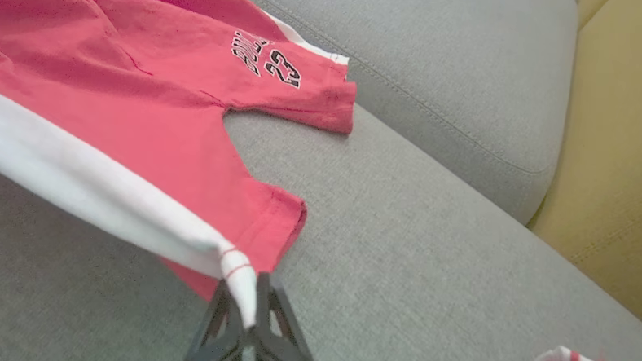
> Guess how far the grey back cushion at column 439, row 34 is from the lens. [cm] Round it.
Roughly 61 cm
> How far back is point column 600, row 73 relative to point column 470, row 314, as seen by the camera in cm? Round it.
Roughly 60 cm
> Could you estimate how far the garment at column 49, row 34 is from the camera in cm? Round it.
Roughly 21 cm
> Say the depth of point column 250, row 60. [cm] Round it.
Roughly 30 cm
> What distance is point column 309, row 244 from the camera at in cm? Round it.
Roughly 22 cm
